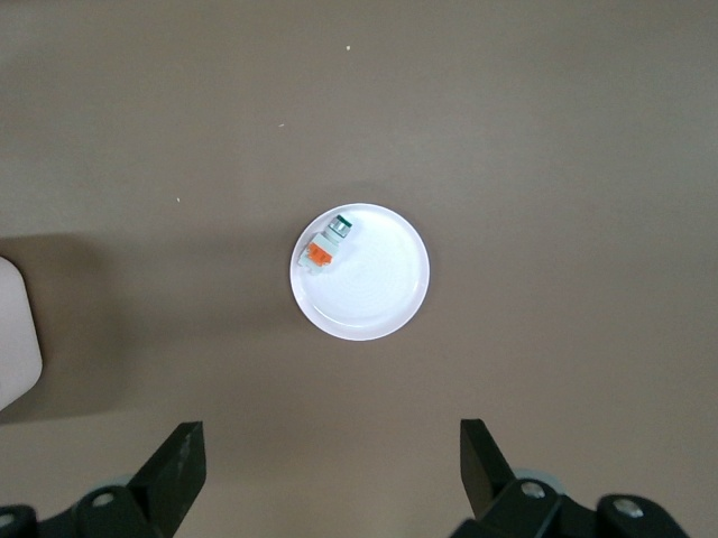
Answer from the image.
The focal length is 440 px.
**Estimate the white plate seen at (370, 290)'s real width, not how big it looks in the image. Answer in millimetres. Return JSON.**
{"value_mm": 183}

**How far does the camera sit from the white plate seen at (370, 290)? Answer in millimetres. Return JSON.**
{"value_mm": 594}

